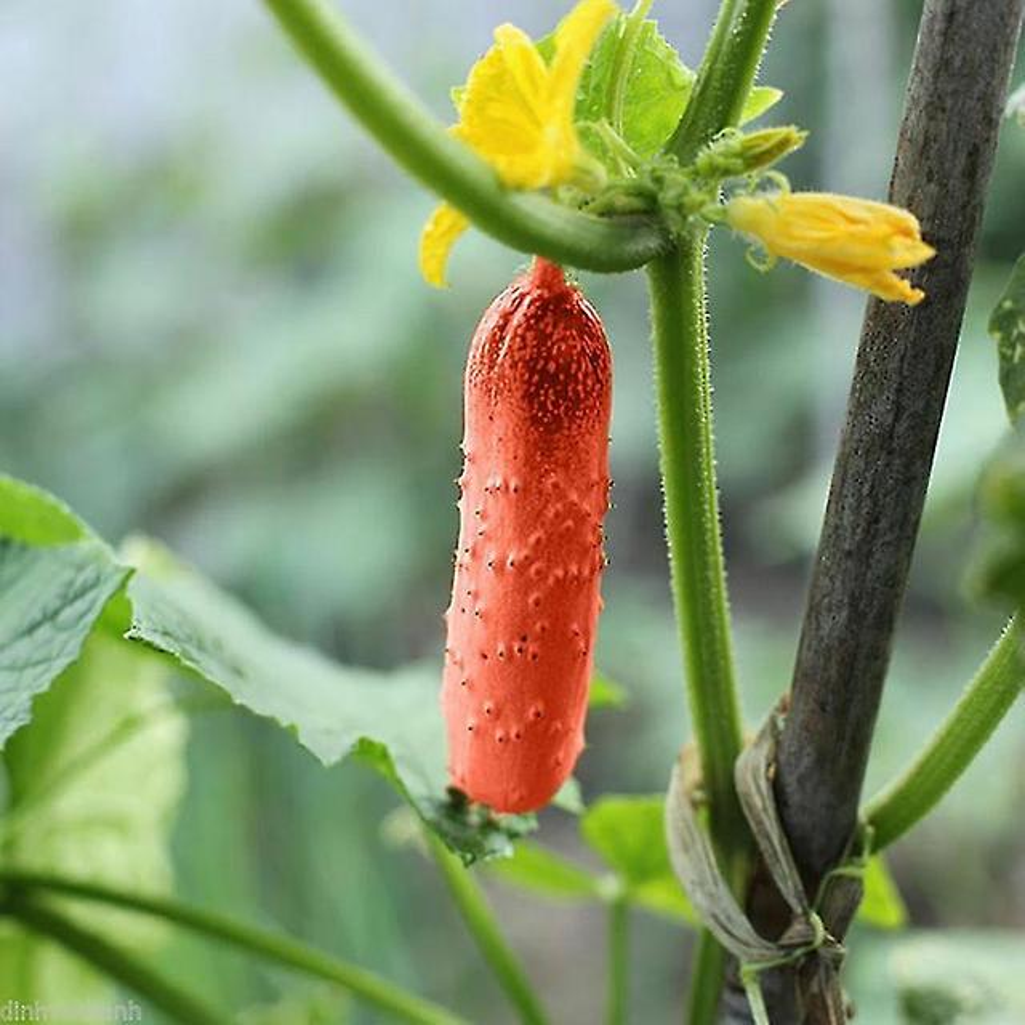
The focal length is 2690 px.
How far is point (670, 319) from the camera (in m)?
0.474
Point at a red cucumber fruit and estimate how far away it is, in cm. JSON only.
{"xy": [529, 542], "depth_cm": 48.6}
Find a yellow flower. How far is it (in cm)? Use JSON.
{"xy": [838, 237], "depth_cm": 44.2}
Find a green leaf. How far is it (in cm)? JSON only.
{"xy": [313, 695], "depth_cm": 59.7}
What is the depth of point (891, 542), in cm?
48.6
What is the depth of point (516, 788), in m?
0.512
